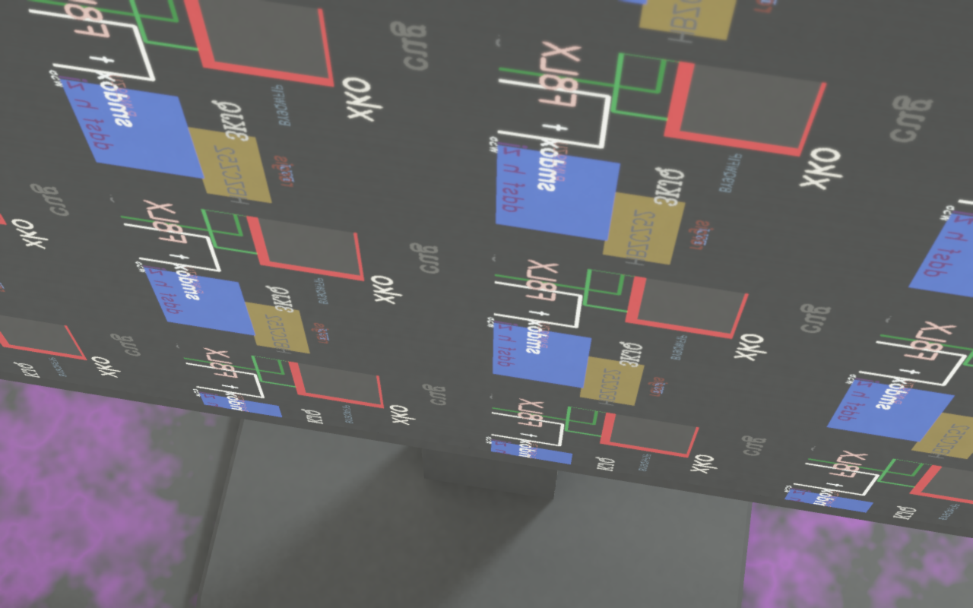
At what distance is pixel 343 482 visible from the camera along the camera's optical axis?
68.4 cm

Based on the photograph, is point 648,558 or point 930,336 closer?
point 930,336

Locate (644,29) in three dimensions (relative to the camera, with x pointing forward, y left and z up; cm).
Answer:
(33.9, -3.3, 5.7)

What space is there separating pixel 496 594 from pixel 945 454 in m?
0.210

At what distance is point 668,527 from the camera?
67.7cm

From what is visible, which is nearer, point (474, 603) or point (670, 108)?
point (670, 108)

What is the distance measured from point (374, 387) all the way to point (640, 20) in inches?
10.02

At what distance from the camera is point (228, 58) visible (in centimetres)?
37.9

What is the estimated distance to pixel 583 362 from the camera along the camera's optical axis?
0.511 metres

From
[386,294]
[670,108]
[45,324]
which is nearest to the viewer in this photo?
[670,108]

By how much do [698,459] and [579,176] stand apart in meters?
0.201

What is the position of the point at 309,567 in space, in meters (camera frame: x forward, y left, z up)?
(0.669, 0.073, -0.108)

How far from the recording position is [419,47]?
360 mm

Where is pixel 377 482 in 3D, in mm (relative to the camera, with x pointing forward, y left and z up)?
(684, 46, -75)

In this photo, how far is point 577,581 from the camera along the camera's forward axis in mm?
667

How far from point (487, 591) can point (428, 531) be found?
3.5cm

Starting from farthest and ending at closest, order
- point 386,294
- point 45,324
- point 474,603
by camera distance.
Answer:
point 474,603 → point 45,324 → point 386,294

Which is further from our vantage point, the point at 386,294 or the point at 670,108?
the point at 386,294

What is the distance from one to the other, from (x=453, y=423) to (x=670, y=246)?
178 millimetres

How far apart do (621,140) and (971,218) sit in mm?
86

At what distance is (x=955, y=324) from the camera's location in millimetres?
442

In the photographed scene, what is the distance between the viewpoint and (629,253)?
436mm

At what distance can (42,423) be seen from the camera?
704 mm
